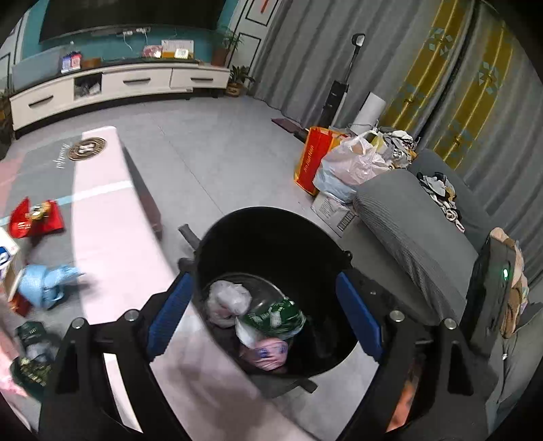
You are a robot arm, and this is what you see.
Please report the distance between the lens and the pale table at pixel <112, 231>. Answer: 20 centimetres
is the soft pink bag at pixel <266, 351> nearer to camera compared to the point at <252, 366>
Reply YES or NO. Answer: NO
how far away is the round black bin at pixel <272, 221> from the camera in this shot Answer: 30 centimetres
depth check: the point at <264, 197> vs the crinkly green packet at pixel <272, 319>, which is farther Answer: the point at <264, 197>
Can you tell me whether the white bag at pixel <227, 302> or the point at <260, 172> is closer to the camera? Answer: the white bag at pixel <227, 302>
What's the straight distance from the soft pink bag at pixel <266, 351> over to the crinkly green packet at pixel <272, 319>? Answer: 6 centimetres
